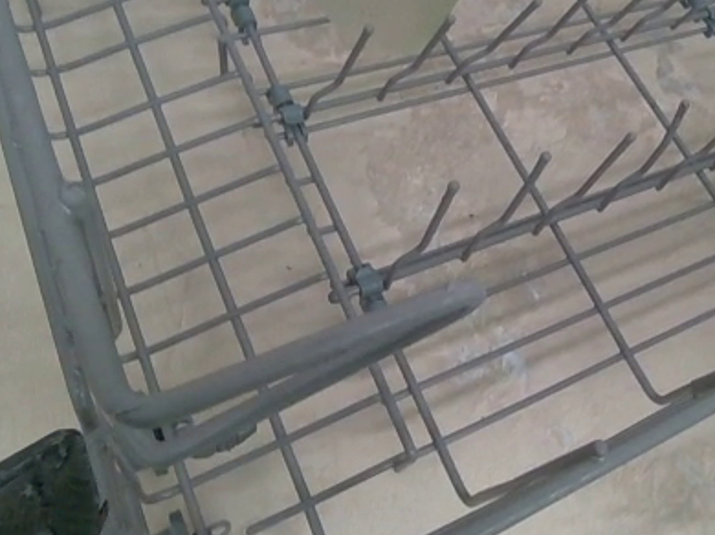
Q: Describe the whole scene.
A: A grey coated wire rack, like one from a dishwasher, fills most of the view, with rows of upright prongs and a thick looped bar near the front. Below it is a cream-coloured surface with some rough, discoloured patches. A dark object shows at the lower left edge, and part of something pale yellow is visible at the top.
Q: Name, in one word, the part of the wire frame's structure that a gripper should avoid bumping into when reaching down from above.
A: Prongs
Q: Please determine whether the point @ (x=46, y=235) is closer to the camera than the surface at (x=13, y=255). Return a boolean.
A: True
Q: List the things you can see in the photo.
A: There is a grey wire dish rack with prongs and clips, a pale stained surface beneath it, part of a pale yellowish item at the top, and a dark piece at the lower left corner.
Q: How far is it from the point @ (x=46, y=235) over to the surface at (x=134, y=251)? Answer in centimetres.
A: About 25.7 centimetres
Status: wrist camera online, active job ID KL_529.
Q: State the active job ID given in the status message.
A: The active job ID is KL_529.
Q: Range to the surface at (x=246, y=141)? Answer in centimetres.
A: About 39.9 centimetres
